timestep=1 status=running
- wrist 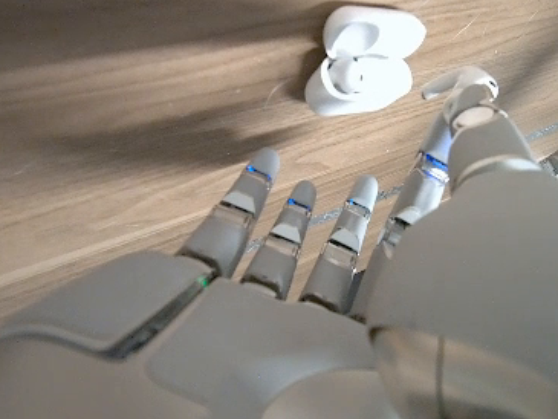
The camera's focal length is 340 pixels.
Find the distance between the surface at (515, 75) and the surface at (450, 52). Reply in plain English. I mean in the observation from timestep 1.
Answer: approx 10.8 centimeters
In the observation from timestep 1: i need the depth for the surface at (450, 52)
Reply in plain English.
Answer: It's about 21.5 centimeters away.
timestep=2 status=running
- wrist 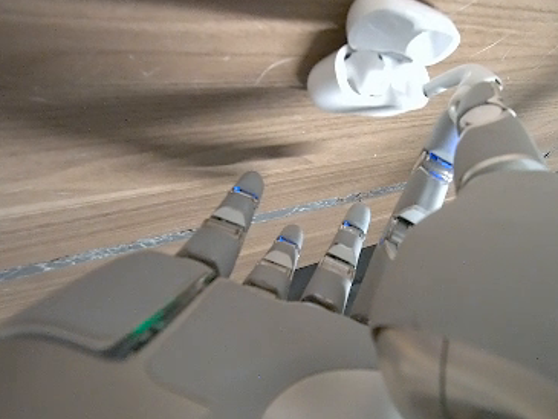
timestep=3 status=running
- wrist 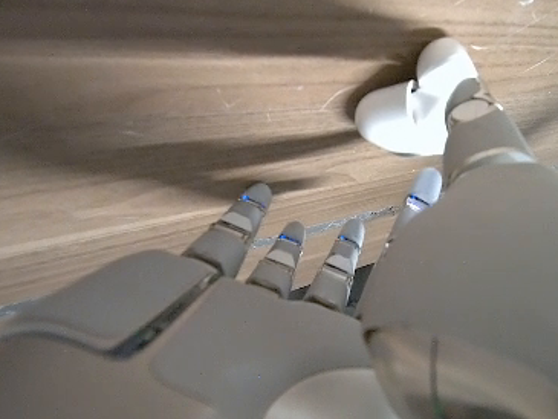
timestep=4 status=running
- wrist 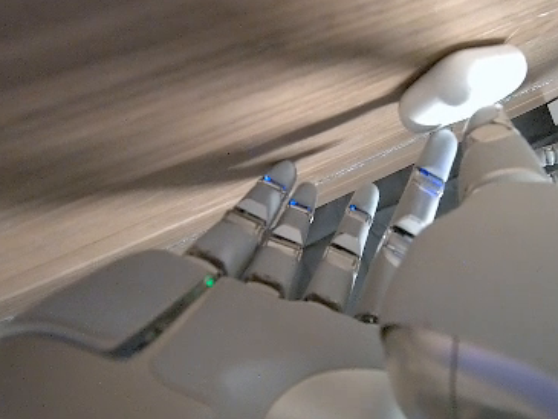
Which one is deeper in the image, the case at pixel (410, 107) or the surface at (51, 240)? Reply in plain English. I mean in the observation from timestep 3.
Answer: Farther: the surface at (51, 240)
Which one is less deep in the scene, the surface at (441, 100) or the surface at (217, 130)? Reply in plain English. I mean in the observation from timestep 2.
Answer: Pretty sure it's the surface at (217, 130).
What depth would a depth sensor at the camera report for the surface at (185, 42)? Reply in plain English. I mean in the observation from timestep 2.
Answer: Somewhere near 12.8 centimeters.
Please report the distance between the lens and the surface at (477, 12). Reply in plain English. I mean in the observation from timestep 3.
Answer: It's about 12.8 centimeters away.
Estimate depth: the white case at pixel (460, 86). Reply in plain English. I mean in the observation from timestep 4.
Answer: 11.5 centimeters or so.
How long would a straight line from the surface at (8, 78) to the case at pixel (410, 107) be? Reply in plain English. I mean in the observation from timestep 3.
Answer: 12.5 centimeters or so.
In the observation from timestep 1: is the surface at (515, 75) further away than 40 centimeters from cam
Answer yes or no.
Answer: no
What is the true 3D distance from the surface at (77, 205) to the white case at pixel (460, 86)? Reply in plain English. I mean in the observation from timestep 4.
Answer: The distance is about 14.1 centimeters.
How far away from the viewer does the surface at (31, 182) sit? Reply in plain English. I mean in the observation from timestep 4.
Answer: The depth is 10.5 centimeters.
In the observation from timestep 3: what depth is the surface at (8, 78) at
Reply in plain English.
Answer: The surface at (8, 78) sits about 10.4 centimeters away.
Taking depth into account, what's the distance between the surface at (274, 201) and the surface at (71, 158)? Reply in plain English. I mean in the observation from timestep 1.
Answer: I'd say 13.4 centimeters.
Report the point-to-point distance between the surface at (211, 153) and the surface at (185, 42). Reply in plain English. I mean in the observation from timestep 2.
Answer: Around 6.9 centimeters, point to point.
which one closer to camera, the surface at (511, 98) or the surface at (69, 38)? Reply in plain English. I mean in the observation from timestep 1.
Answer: The surface at (69, 38) is nearer.
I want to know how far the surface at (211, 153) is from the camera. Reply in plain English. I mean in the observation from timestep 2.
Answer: Somewhere near 19.2 centimeters.
